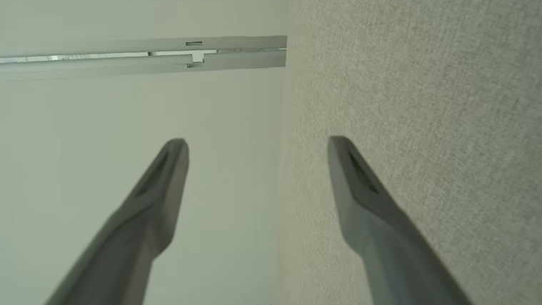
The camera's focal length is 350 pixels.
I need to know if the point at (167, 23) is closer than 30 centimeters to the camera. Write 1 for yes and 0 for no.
0
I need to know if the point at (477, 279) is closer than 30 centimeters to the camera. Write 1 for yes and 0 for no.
1
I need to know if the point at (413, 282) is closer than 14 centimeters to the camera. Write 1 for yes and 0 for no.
1
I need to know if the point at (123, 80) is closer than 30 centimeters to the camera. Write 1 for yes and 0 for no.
0
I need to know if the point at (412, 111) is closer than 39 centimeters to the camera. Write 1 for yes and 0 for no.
1
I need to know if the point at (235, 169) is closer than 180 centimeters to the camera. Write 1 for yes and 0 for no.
1
